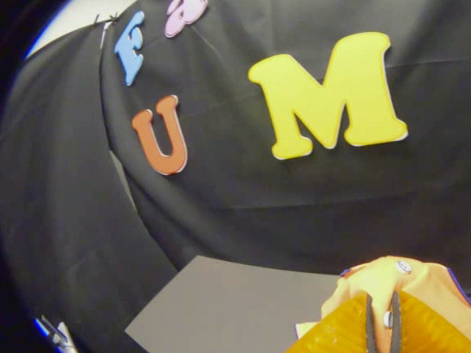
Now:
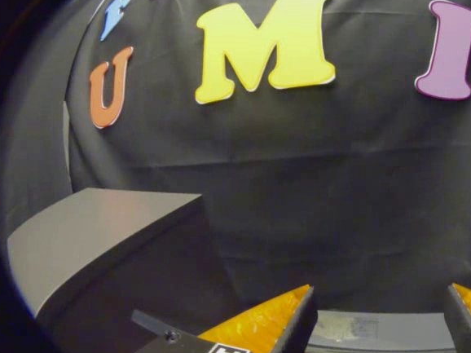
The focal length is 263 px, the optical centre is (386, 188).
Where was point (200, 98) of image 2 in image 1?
[278, 154]
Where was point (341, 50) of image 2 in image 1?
[407, 102]
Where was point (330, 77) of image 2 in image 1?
[403, 133]
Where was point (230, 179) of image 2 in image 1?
[317, 217]
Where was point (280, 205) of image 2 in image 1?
[366, 233]
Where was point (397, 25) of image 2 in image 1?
[453, 70]
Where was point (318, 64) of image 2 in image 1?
[390, 122]
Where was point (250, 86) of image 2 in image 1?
[328, 144]
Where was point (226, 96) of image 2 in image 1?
[306, 153]
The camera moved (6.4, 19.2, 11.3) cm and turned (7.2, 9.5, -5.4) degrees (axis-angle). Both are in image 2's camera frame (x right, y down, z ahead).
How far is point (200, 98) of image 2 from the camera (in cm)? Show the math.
Match in image 1: (278, 154)
Lens distortion: too large to triangulate
Depth ~ 50.2 cm
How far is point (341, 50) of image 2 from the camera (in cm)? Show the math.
Match in image 1: (407, 102)
Lens distortion: too large to triangulate
Depth ~ 50.2 cm
